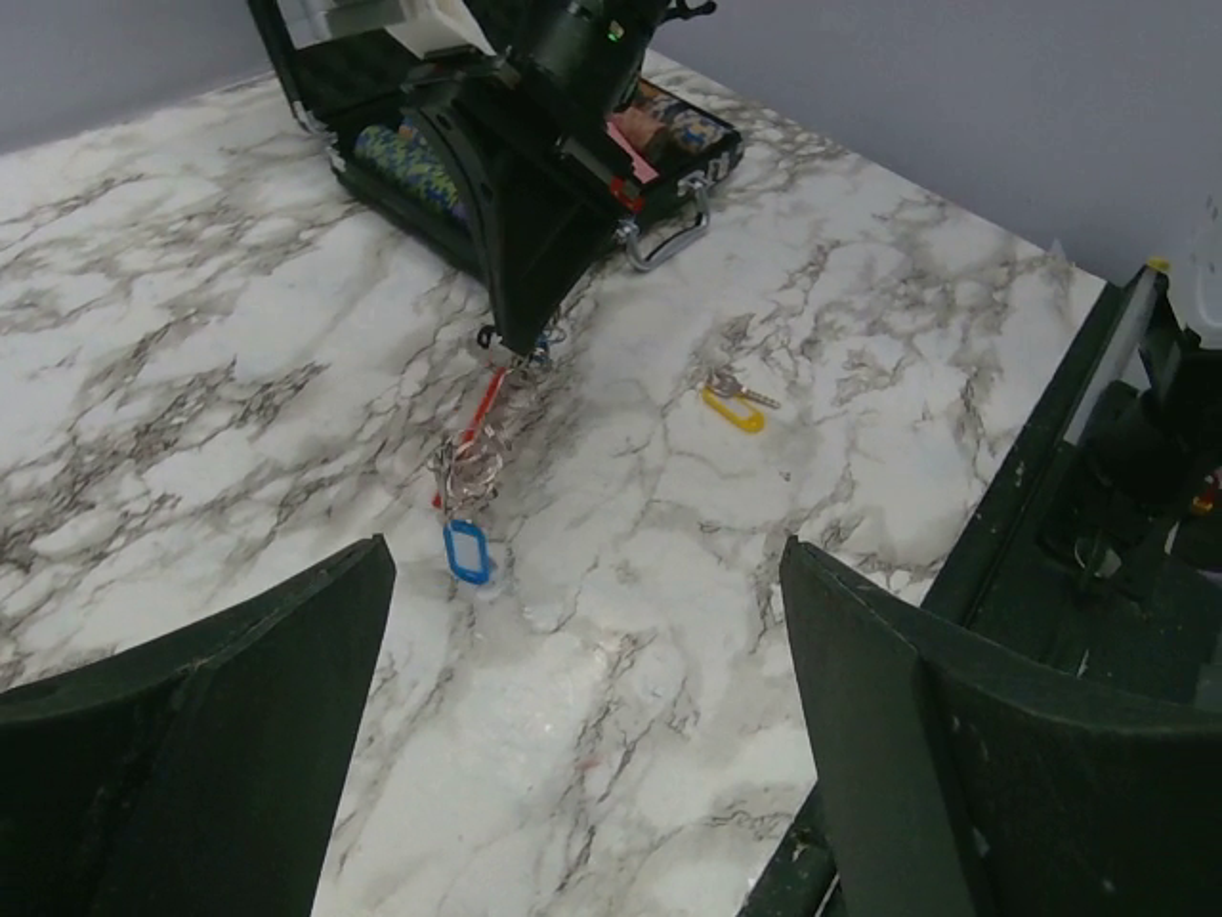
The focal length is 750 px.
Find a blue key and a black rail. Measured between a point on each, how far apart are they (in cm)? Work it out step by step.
Blue key: at (468, 551), depth: about 40.8 cm
Black rail: at (1127, 497), depth: about 49.0 cm
Gap across the image: about 42.0 cm
Depth gap = 49.0 - 40.8 = 8.2 cm
Total distance = sqrt(gap across the image^2 + depth gap^2) = sqrt(42.0^2 + 8.2^2) = 42.8 cm
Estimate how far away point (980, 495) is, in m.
0.493
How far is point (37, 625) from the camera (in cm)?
35.3
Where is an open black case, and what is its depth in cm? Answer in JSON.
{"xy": [392, 161], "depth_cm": 55.1}
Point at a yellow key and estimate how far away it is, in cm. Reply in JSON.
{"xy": [734, 407], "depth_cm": 50.6}
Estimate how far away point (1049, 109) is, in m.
0.664
